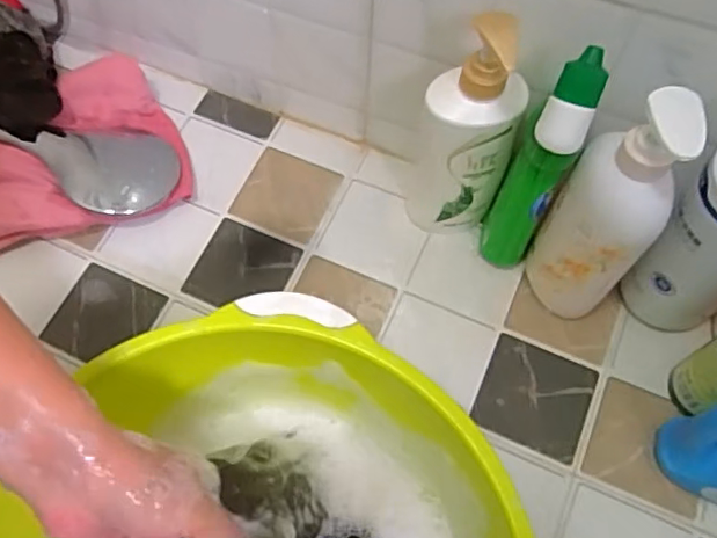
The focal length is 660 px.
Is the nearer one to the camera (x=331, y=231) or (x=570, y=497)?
(x=570, y=497)

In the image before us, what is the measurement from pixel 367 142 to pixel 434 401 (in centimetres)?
35.2

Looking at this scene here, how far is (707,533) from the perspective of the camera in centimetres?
56.9

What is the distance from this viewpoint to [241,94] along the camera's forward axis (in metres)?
0.746

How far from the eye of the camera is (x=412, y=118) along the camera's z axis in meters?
0.661

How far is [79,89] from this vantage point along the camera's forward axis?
2.306 feet

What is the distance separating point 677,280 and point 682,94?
0.608ft

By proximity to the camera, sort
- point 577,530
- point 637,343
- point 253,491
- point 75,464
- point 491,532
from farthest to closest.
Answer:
point 637,343, point 577,530, point 491,532, point 253,491, point 75,464

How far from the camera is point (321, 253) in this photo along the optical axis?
26.69 inches

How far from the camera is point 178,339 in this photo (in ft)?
1.544

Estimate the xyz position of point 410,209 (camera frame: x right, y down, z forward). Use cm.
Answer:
(5.3, -6.2, 69.8)

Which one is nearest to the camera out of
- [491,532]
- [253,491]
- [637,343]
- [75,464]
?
[75,464]

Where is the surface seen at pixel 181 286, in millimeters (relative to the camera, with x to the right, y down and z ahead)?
(-178, 18, 652)

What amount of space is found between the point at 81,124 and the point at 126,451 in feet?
1.649

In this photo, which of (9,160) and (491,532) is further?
(9,160)

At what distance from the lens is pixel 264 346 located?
1.607ft

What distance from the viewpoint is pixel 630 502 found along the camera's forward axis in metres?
0.578

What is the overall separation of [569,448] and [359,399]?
0.210 meters

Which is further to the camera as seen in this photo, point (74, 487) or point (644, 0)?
point (644, 0)

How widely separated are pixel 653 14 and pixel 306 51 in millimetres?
310

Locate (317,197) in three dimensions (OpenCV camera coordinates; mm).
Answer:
(-44, -76, 702)

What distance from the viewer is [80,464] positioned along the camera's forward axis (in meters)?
0.311

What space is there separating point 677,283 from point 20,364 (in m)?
0.502
